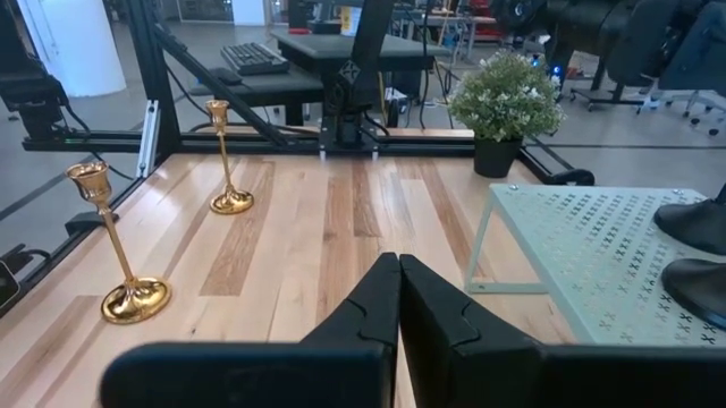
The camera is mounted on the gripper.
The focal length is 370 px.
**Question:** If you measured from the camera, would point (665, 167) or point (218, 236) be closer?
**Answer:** point (218, 236)

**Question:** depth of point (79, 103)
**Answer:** 327.1 cm

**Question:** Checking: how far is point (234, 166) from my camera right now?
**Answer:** 69.2 cm

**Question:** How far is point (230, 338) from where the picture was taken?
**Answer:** 35.5 cm

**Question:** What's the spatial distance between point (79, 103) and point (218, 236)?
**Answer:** 374.8 cm

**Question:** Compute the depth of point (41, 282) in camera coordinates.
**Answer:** 40.8 cm

